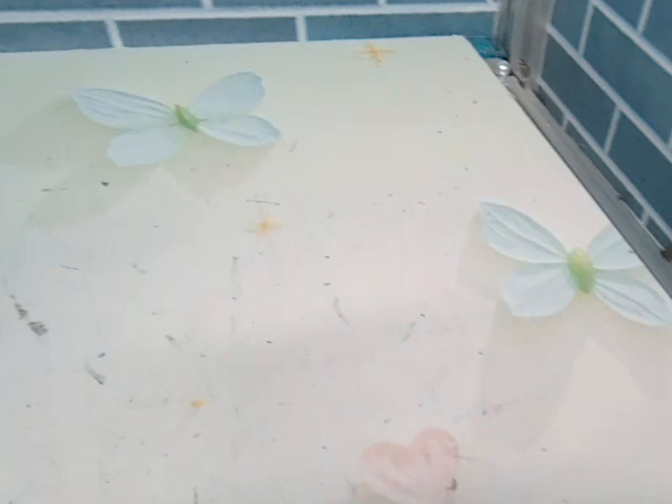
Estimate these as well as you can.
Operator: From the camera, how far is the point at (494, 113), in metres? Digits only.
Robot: 0.388
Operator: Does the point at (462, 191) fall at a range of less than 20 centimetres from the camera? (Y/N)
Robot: N
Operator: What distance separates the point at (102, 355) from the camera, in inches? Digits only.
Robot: 9.9
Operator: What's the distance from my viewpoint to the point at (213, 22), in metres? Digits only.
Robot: 0.478
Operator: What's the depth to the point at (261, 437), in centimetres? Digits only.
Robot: 21.7
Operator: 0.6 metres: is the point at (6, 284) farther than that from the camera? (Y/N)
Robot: N
